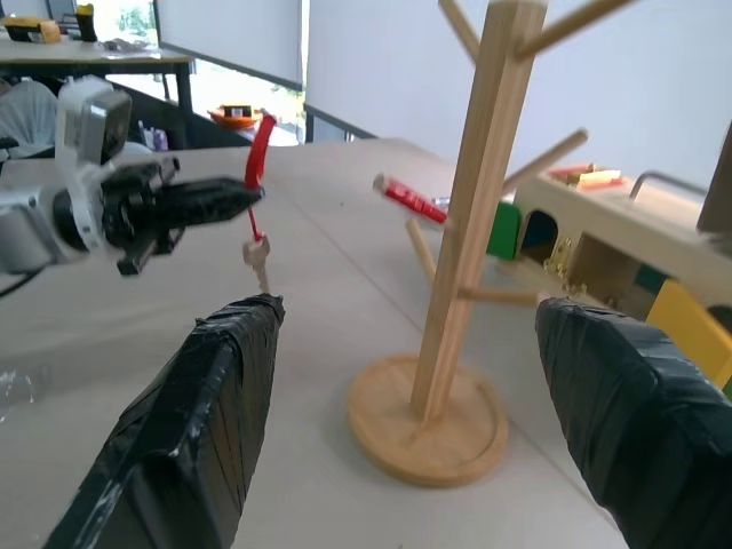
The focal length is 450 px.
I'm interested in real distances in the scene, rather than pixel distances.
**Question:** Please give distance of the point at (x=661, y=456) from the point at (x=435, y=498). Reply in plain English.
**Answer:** From the point at (x=661, y=456) to the point at (x=435, y=498) it is 25.0 centimetres.

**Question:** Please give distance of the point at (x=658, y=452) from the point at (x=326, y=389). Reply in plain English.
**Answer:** From the point at (x=658, y=452) to the point at (x=326, y=389) it is 31.1 centimetres.

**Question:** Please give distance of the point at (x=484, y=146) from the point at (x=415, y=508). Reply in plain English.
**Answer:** From the point at (x=484, y=146) to the point at (x=415, y=508) it is 21.5 centimetres.

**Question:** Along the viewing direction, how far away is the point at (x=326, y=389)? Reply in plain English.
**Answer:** Relative to the camera, the point at (x=326, y=389) sits at a depth of 35.7 centimetres.

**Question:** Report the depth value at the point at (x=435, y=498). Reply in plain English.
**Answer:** The camera depth at the point at (x=435, y=498) is 28.2 centimetres.

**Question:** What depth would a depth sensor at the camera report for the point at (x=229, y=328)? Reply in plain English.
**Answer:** From the lens, the point at (x=229, y=328) is about 7.6 centimetres away.

